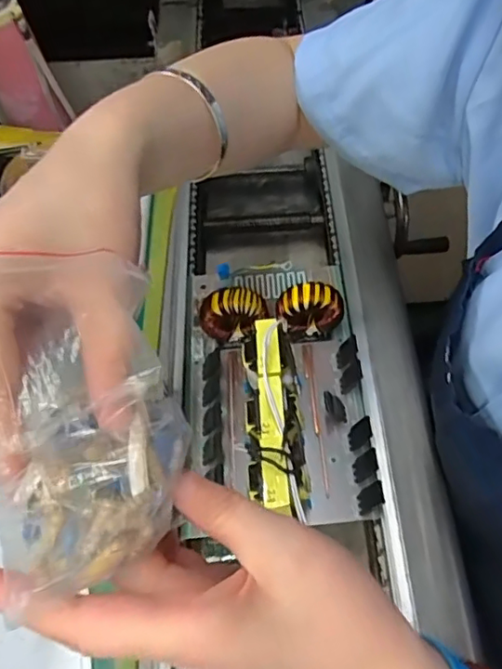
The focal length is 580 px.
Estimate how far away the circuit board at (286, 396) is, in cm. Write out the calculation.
Edges: (286, 261), (334, 532)
Real size ≈ 20.7 cm
Apparent size = √((334 − 286)² + (532 − 261)²) = 275 px
Distance = focal length × real size ÷ apparent size = 580 × 20.7 ÷ 275 = 43.7 cm
